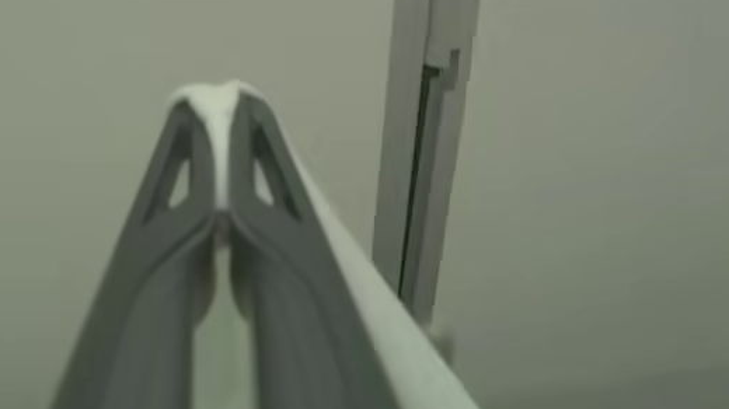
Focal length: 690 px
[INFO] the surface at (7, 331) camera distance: 0.560 m
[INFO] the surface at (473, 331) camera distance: 0.707 m
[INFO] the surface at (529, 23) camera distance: 0.569 m
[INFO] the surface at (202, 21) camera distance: 0.483 m
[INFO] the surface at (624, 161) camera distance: 0.660 m
